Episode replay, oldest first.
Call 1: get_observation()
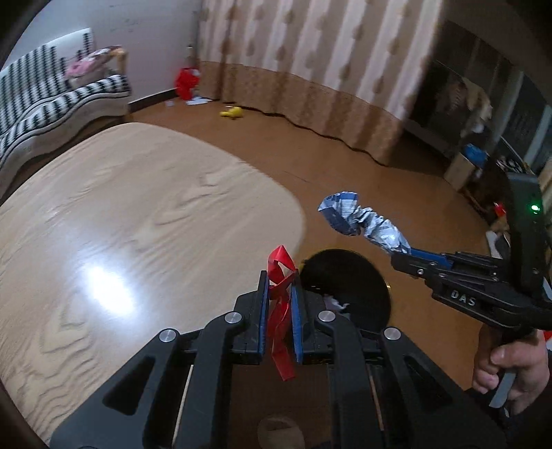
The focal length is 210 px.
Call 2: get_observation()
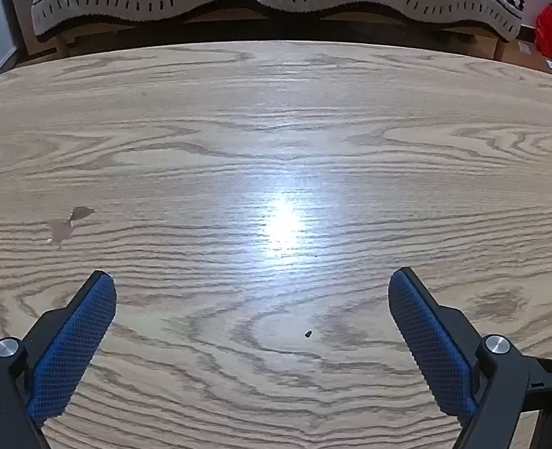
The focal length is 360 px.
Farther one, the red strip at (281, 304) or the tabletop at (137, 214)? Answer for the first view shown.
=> tabletop
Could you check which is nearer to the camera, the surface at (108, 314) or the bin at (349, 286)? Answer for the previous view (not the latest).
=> surface at (108, 314)
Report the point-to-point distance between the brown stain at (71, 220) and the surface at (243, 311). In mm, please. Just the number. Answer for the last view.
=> 151
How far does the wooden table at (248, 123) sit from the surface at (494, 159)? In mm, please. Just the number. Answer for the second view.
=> 251
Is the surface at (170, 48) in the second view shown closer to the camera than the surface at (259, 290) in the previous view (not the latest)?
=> Nope.
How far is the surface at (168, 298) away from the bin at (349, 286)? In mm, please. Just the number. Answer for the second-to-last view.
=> 506
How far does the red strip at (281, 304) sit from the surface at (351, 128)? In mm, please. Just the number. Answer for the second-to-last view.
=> 1686
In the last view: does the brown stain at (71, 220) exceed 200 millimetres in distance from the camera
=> Yep.
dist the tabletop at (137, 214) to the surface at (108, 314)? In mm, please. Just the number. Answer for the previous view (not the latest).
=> 123
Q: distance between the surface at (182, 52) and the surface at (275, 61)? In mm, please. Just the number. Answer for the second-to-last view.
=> 1044
